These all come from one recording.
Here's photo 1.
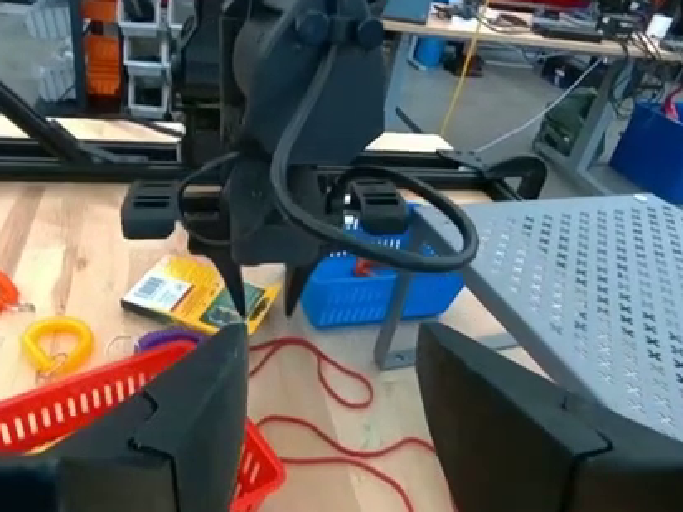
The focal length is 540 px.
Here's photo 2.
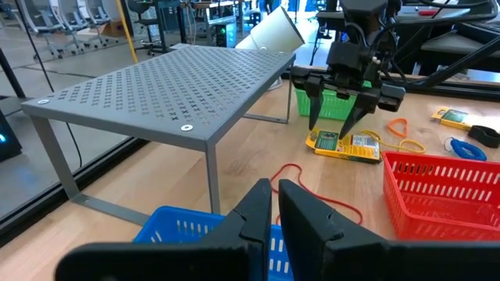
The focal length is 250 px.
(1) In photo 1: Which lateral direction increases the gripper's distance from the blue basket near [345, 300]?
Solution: left
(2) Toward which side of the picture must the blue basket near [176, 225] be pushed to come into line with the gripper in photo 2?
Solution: right
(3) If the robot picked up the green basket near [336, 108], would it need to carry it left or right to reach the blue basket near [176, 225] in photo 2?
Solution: left
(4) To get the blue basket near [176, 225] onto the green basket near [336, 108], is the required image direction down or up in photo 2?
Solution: up
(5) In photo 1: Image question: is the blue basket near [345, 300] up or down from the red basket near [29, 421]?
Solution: up
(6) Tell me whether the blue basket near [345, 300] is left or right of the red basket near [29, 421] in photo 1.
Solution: right
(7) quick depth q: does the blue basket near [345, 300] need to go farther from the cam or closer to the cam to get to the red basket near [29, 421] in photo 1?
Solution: closer
